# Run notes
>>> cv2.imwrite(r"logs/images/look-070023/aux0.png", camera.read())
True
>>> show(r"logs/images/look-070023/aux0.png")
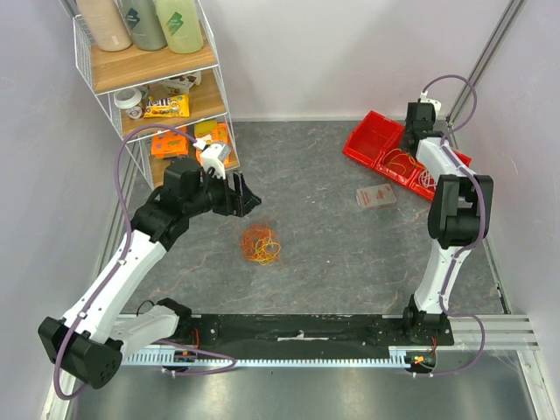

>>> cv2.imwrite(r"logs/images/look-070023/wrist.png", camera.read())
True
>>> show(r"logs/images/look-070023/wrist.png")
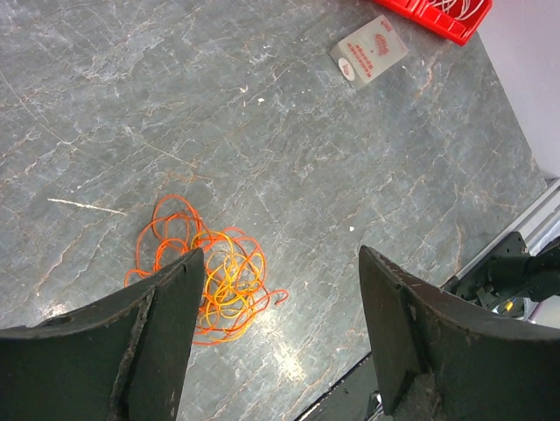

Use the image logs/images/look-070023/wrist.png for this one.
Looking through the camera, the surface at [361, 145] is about 48.8 cm away.
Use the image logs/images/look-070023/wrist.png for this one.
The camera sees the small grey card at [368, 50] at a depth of 48.2 cm.
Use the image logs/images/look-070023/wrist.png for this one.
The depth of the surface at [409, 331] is 8.9 cm.
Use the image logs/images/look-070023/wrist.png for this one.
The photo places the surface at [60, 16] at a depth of 34.7 cm.
